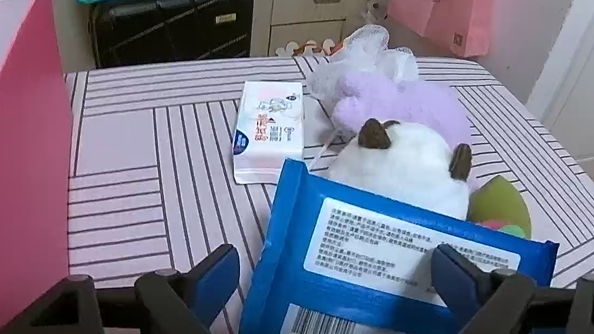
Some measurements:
Which horizontal direction does the open pink box located at (12, 148) take toward the white tissue pack in this image, right or left?
right
In camera depth, does carrying the open pink box located at (12, 148) to the white tissue pack take it farther from the lens or closer to the lens?
farther
Would a person carrying the white tissue pack over to the striped cover located at (137, 159) have to move it toward the right or the left side of the photo?
left
